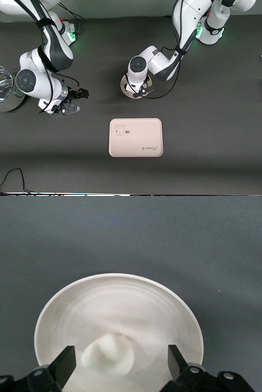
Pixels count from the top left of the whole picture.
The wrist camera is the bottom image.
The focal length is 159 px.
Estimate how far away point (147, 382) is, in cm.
22.0
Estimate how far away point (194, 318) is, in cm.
17.1
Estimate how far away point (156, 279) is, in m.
0.187
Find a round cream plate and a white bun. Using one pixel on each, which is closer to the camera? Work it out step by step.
Round cream plate: pixel (122, 280), depth ~ 17.5 cm
White bun: pixel (109, 355), depth ~ 21.5 cm
Comparison: 17.5 < 21.5
Closer to the camera: round cream plate
